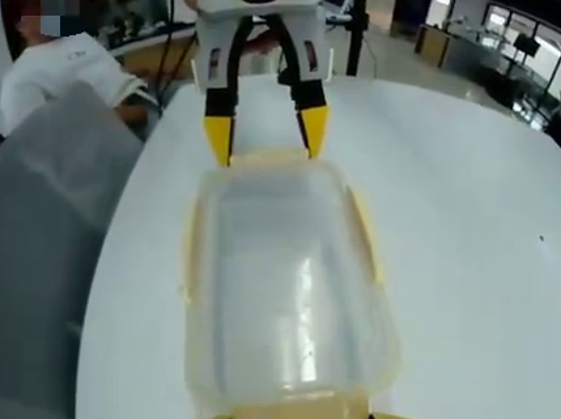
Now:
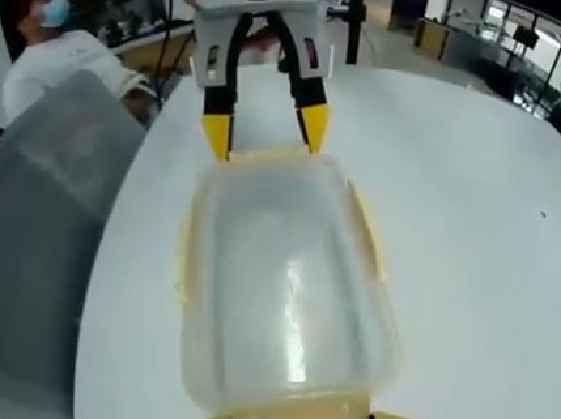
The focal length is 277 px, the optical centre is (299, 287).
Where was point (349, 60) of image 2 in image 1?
[350, 71]
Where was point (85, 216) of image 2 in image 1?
[84, 224]
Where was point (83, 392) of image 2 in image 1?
[84, 402]
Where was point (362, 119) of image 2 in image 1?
[362, 130]
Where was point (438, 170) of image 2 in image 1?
[437, 184]
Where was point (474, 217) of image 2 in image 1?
[470, 233]
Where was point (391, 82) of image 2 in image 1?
[392, 92]
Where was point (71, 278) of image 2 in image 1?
[70, 288]
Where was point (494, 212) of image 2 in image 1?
[491, 227]
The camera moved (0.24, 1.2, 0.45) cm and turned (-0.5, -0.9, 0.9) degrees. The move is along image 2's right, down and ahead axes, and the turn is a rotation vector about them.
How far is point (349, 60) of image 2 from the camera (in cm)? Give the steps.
In image 1: (350, 71)
Lens distortion: too large to triangulate
Depth ≈ 66.1 cm
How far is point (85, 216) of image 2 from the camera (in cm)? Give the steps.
In image 1: (84, 224)
Lens distortion: too large to triangulate
Depth ≈ 24.8 cm
